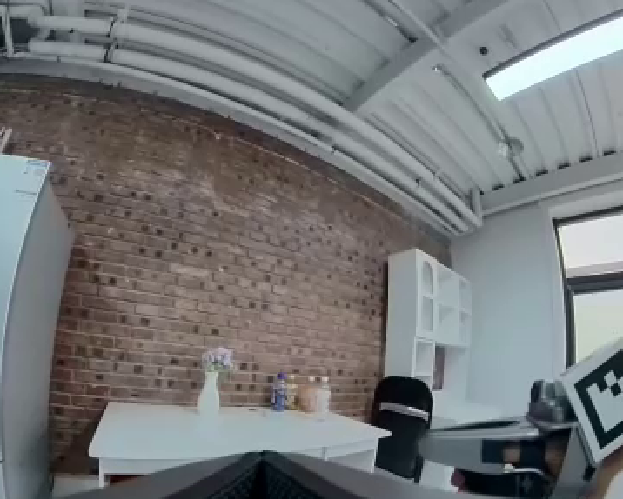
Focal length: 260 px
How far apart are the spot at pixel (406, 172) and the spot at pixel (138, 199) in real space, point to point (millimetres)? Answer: approx 2043 millimetres
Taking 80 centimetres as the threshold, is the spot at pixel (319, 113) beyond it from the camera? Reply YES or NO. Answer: YES.
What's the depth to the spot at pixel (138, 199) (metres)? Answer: It's roughly 1.228 metres from the lens.
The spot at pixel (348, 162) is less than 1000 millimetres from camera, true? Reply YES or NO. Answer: NO.
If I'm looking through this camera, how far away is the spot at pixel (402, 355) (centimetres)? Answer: 176.9 centimetres or so.
